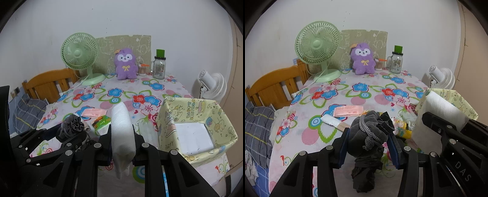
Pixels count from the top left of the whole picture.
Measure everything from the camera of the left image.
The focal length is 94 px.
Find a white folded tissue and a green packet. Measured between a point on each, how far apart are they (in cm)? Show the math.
White folded tissue: pixel (123, 128), depth ≈ 8.4 cm
Green packet: pixel (101, 122), depth ≈ 23.6 cm
Gap in the image plane ≈ 5.8 cm
Depth gap = 23.6 − 8.4 = 15.2 cm
Straight-line distance = √(gap in the image plane² + depth gap²) = √(5.8² + 15.2²) = 16.3 cm
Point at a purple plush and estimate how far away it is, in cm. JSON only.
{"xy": [126, 66], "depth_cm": 52.4}
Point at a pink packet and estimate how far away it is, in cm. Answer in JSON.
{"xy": [94, 113], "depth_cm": 32.3}
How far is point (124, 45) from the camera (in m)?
0.55
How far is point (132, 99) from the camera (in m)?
0.38
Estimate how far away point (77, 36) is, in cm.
34.4
